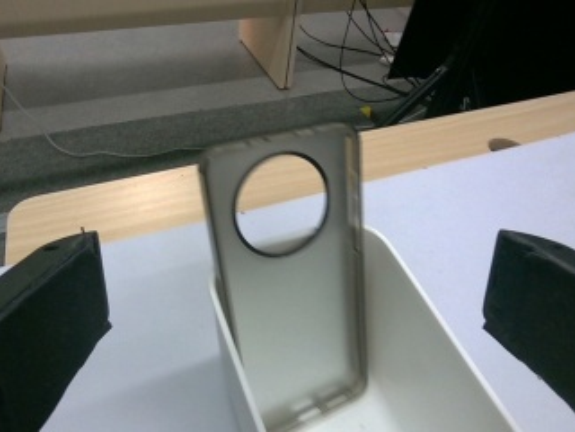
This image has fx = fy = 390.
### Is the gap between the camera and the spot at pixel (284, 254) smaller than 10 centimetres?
no

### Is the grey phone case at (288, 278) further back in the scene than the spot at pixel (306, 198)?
no

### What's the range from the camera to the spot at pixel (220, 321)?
16.6 centimetres

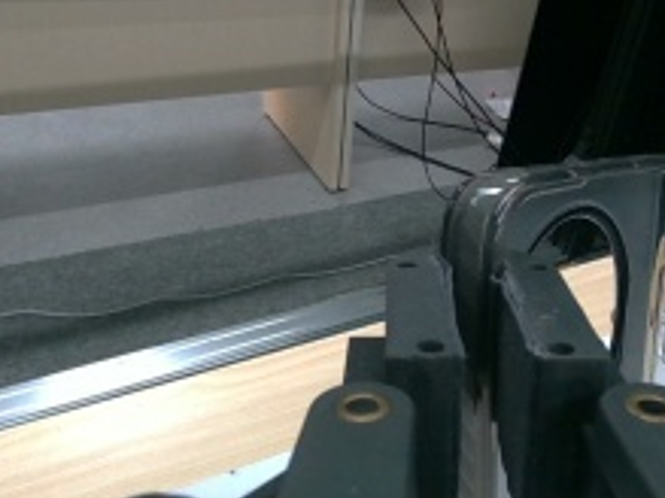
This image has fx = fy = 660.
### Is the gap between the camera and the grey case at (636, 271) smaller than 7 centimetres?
no

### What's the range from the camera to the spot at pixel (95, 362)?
136.4 centimetres

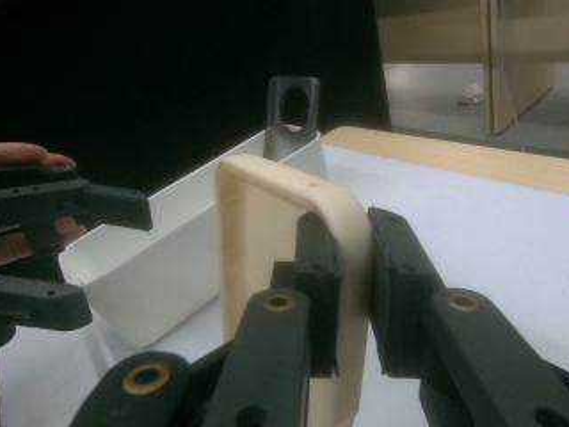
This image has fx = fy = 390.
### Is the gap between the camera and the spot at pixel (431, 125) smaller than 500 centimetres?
yes

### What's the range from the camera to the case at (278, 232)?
12.3 centimetres

